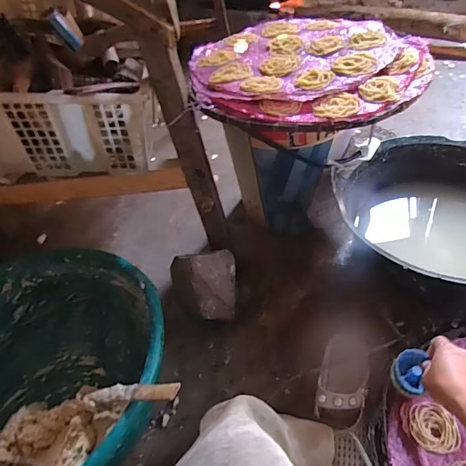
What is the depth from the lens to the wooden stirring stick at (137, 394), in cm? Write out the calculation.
Edge pixels: (83, 394), (179, 391)
Real span parallel to the image plane ~ 12.7 cm
Span in pixels = sqrt((179 - 83)**2 + (394 - 391)**2) = 96 px
Focal length ~ 400 px
Distance = focal length * real span / span in pixels = 400 * 12.7 / 96 = 52.9 cm
